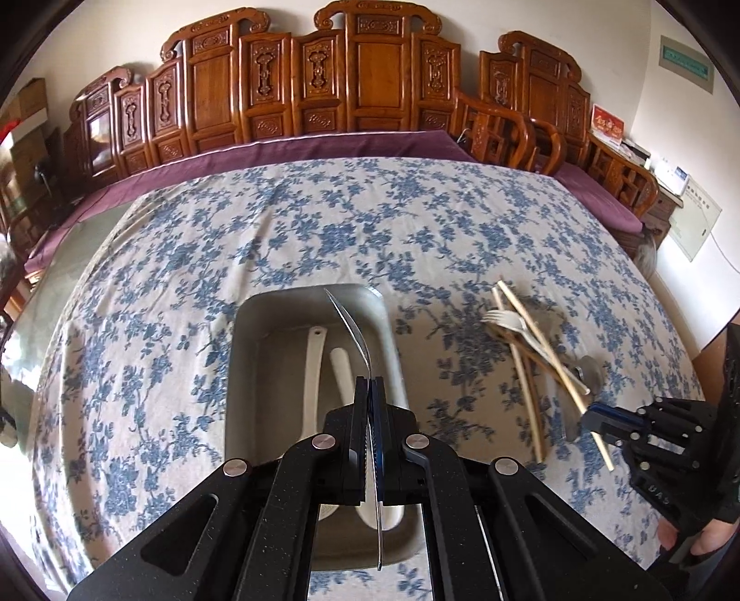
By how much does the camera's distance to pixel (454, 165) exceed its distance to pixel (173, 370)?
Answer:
My estimate is 30.5 centimetres.
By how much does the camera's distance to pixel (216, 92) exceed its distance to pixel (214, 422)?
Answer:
My estimate is 57.2 centimetres.
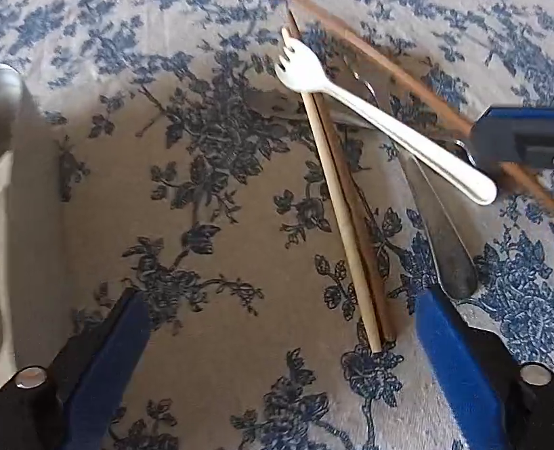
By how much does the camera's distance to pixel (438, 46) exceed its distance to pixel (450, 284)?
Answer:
My estimate is 8.4 centimetres.
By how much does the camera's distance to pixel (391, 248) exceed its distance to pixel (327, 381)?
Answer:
My estimate is 2.8 centimetres.
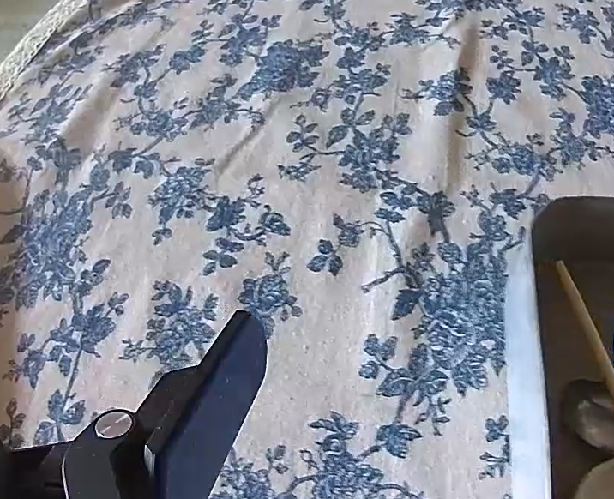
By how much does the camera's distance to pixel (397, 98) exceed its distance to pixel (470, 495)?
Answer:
My estimate is 13.2 centimetres.
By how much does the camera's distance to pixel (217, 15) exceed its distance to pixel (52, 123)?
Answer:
My estimate is 5.9 centimetres.
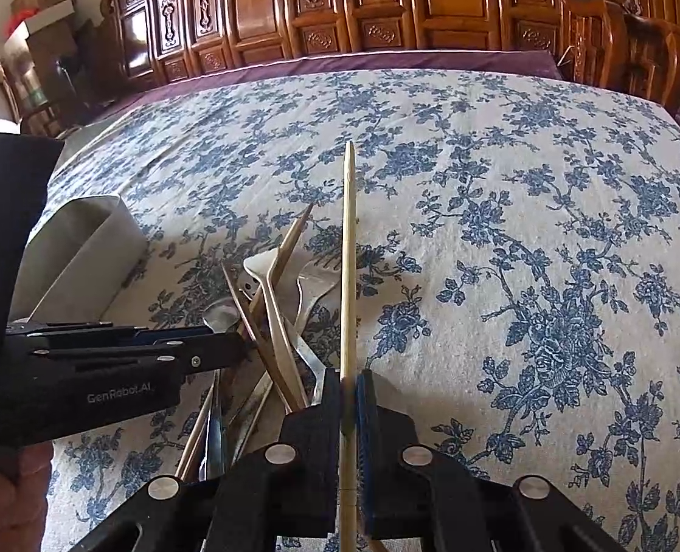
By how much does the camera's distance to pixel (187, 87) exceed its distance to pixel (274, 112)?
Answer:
My estimate is 73.1 centimetres.
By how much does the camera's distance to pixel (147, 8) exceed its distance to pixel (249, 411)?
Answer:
My estimate is 103.0 centimetres.
